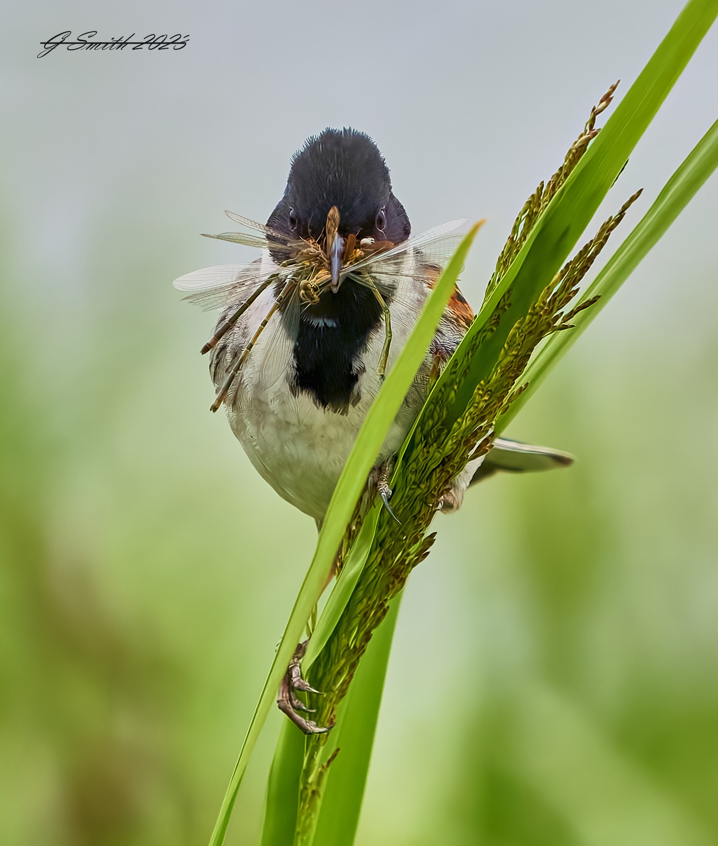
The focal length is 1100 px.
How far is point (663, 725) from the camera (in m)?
0.286
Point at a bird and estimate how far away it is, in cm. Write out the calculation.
Position in the image: (331, 331)
Edges: (322, 728), (331, 132)
Span in pixels = √((331 - 322)² + (728 - 132)²) = 596 px
True span ≈ 11.7 cm
Distance = focal length · true span / span in pixels = 1100 · 11.7 / 596 = 21.6 cm
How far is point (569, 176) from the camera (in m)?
0.152
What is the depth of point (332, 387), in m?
0.214
